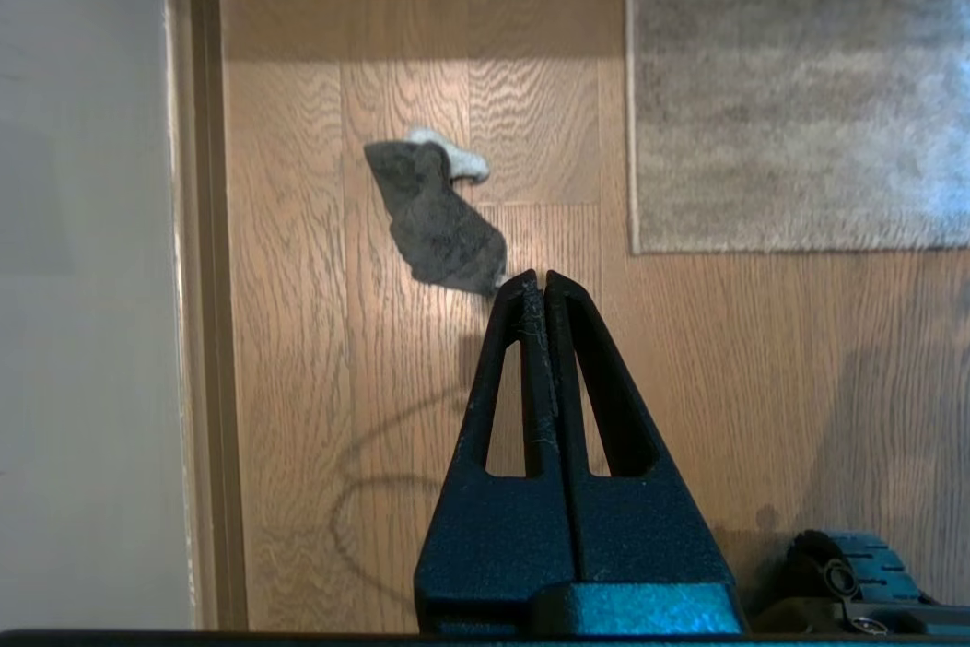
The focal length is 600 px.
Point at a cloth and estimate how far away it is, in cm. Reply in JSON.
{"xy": [438, 219], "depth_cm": 52.5}
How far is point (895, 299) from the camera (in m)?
0.60
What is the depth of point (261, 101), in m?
0.59
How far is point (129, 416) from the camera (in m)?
0.46
